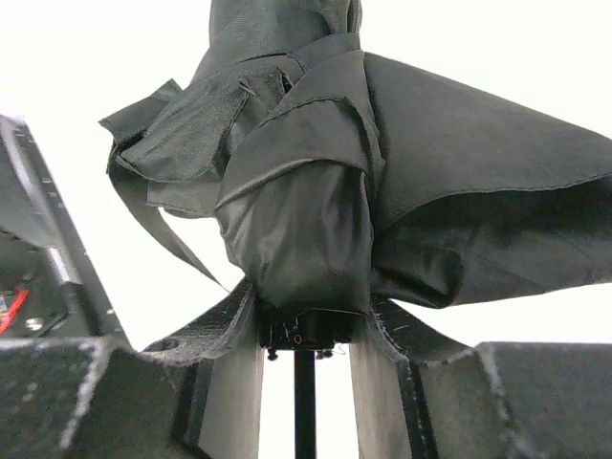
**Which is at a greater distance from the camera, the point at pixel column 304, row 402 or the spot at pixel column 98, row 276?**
the spot at pixel column 98, row 276

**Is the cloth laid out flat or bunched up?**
It is bunched up and creased where the gripper meets it, with loose parts spreading out.

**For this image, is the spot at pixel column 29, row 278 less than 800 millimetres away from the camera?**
yep

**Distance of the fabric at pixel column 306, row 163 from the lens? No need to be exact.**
about 116 millimetres

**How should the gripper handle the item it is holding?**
Keep a firm grip on the cloth and move it slowly so the loose parts don't snag on anything.

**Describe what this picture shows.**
A gripper with two dark fingers is holding a bunched-up piece of dark grey or black cloth above a white surface, with some blurry dark equipment at the left.

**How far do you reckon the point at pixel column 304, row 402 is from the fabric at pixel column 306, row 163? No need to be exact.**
about 80 millimetres

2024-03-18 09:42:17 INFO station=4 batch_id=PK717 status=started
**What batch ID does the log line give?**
PK717

